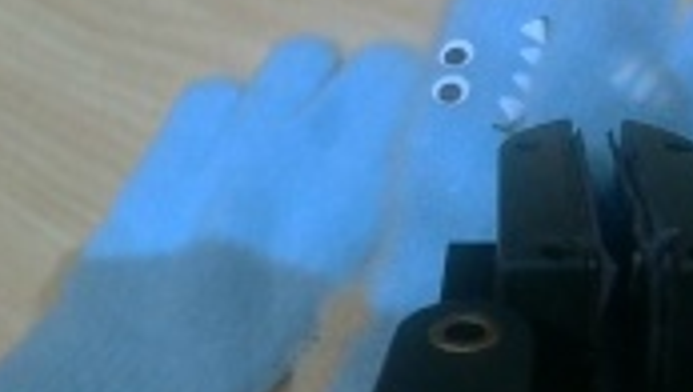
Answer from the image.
Q1. What's the z-distance of pixel (522, 298) from the camera?
A1. 7.8 centimetres.

Q2. Can you see whether pixel (346, 154) or pixel (66, 154) is farther from the camera?
A2. Pixel (66, 154).

Q3. Verify: pixel (314, 366) has smaller depth from the camera than pixel (182, 18).
A3. Yes.

Q4. Estimate depth: pixel (258, 286).
A4. 21.1 centimetres.

Q5. need distance pixel (258, 286) to pixel (66, 154)
A5. 8.2 centimetres.

Q6. Tell me the distance from the viewpoint to pixel (314, 338).
A6. 20.7 centimetres.

